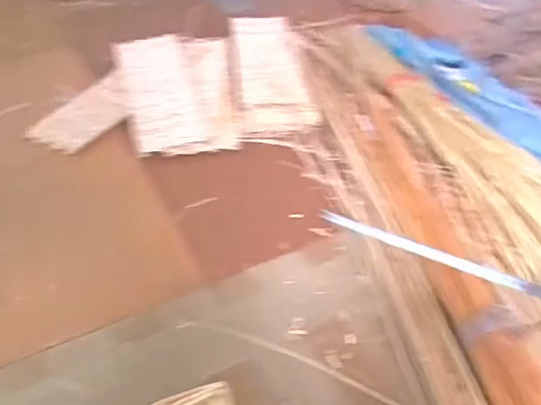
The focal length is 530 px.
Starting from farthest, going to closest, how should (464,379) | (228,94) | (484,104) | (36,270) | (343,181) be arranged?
1. (228,94)
2. (484,104)
3. (343,181)
4. (36,270)
5. (464,379)

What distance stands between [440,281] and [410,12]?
104.8 cm

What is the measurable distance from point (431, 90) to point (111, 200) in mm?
829

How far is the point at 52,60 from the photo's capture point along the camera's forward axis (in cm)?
213.6

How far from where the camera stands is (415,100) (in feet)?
4.367

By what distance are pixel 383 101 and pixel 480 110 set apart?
0.239 m

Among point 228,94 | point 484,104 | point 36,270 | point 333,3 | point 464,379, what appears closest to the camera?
point 464,379

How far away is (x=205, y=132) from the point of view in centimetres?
131.9

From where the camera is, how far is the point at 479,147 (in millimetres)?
1154

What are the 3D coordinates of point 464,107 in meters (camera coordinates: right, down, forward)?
(0.493, -0.241, 1.334)

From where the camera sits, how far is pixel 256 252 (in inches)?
41.05

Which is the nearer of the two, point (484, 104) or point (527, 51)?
point (484, 104)

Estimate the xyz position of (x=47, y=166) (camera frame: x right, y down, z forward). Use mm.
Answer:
(-471, -76, 1113)

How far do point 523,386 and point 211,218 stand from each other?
0.636m

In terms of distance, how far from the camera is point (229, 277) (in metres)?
0.991

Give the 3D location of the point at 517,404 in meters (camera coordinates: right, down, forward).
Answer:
(0.361, 0.296, 0.769)

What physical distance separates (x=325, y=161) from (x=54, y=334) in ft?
2.268

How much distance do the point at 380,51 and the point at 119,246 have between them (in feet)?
3.022

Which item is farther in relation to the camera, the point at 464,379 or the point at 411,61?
the point at 411,61

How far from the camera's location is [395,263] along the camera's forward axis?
1003 mm

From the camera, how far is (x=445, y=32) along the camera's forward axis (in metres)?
1.588

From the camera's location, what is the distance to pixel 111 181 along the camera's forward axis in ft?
3.841
